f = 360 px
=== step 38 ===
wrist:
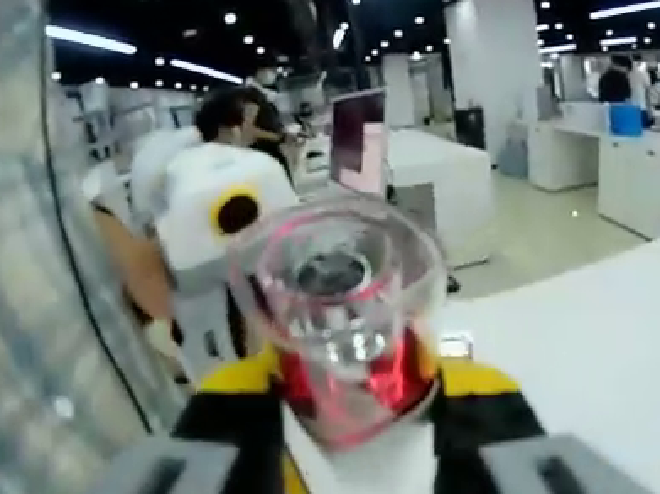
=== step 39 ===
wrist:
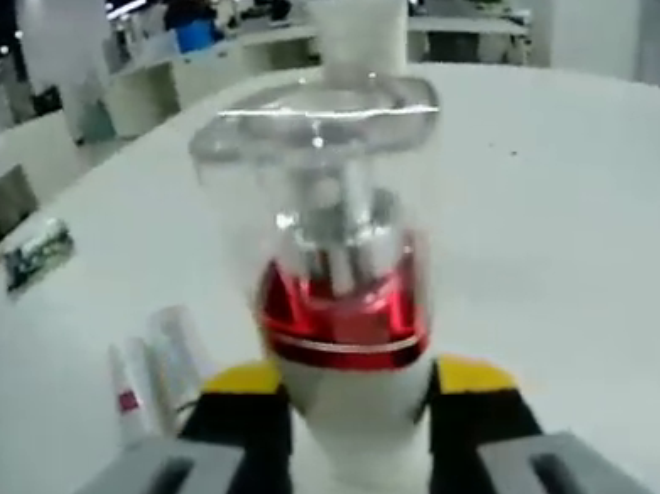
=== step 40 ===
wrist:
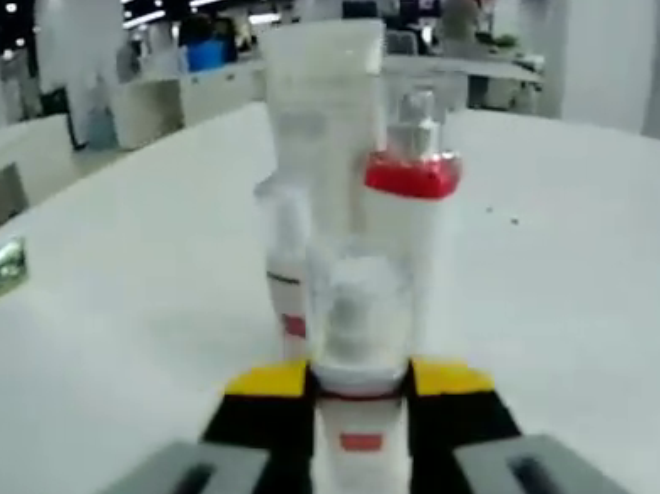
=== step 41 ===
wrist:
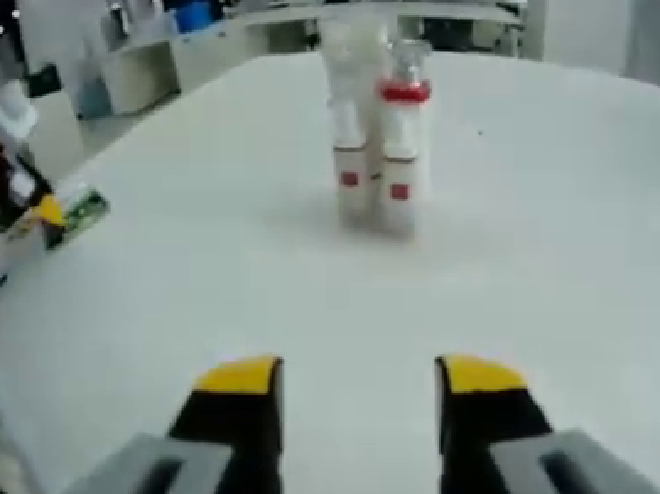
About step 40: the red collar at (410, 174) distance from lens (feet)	0.4
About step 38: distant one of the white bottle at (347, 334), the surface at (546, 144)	surface at (546, 144)
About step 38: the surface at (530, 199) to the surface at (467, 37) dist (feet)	8.2
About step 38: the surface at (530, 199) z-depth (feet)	10.1
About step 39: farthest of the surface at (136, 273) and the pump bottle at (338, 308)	surface at (136, 273)
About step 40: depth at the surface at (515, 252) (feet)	0.9
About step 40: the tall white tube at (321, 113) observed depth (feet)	0.5
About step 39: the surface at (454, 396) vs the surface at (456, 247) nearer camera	surface at (454, 396)
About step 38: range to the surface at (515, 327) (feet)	1.8
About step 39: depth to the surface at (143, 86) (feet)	9.9
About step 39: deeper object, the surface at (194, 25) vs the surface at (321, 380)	surface at (194, 25)
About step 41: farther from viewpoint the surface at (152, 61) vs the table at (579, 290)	surface at (152, 61)
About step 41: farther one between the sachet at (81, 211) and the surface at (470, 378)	sachet at (81, 211)
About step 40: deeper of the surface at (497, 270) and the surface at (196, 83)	surface at (196, 83)
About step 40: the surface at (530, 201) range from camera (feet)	1.2
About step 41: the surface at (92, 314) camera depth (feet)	0.9
